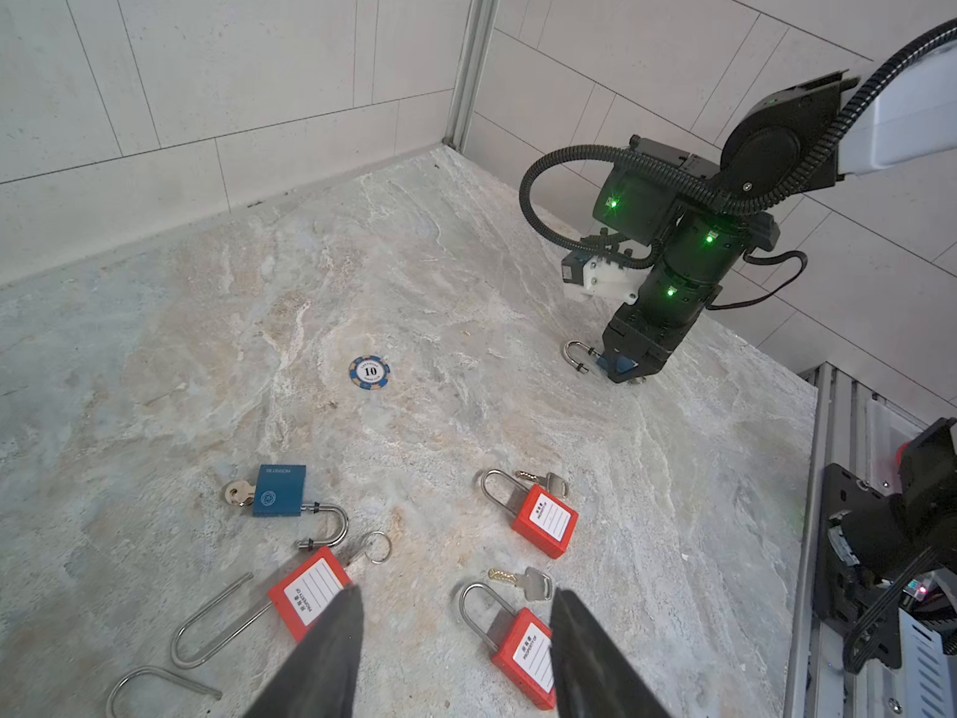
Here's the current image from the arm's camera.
### Should the robot move its gripper left or right to line up with the blue poker chip @ (367, 368)?
Left.

### quick depth q: does the blue poker chip @ (367, 368) need to go farther from the cam or closer to the cam to get to the red plastic padlock @ (301, 596)?
Closer.

### Hey, can you tell whether the red plastic padlock @ (301, 596) is left or right of the gripper in this picture?
Left.

### For moving the red plastic padlock @ (301, 596) to the blue poker chip @ (367, 368), state the direction in the image: up or down.
Up.

